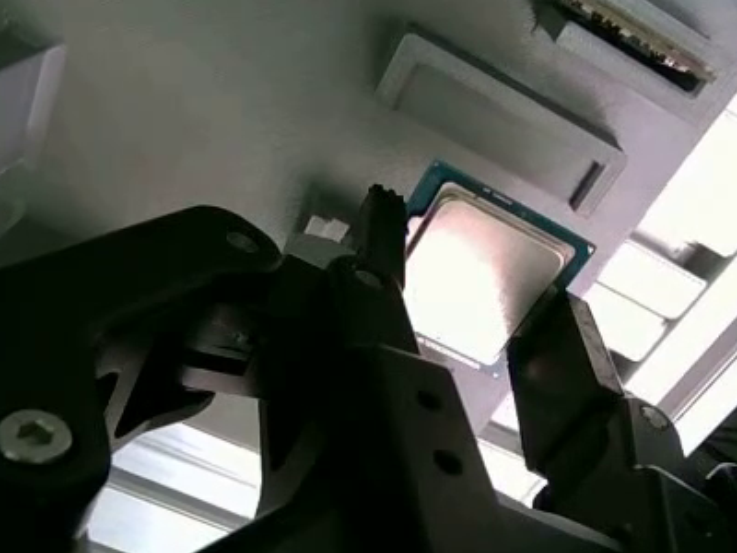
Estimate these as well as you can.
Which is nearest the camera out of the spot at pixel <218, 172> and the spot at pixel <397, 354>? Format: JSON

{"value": "spot at pixel <397, 354>"}

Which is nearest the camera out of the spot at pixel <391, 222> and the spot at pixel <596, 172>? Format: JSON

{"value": "spot at pixel <391, 222>"}

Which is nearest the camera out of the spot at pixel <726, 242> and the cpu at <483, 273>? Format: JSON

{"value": "cpu at <483, 273>"}

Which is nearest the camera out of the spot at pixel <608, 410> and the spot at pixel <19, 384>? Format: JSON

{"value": "spot at pixel <19, 384>"}

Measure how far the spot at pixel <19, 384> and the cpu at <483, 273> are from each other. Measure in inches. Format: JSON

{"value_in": 3.8}

